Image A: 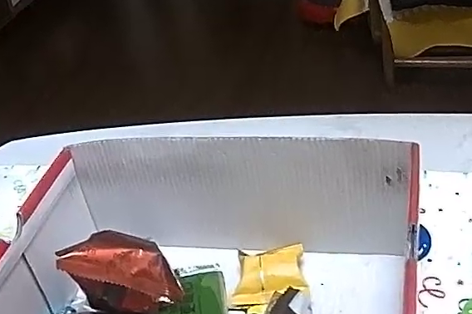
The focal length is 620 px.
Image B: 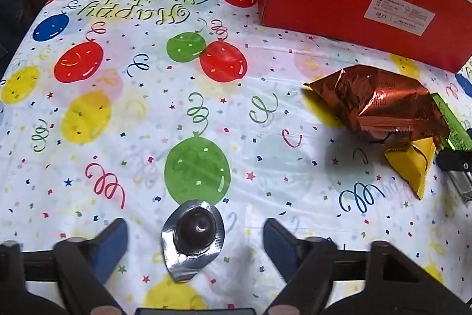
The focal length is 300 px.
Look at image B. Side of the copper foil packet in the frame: right.
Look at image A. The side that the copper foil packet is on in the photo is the left.
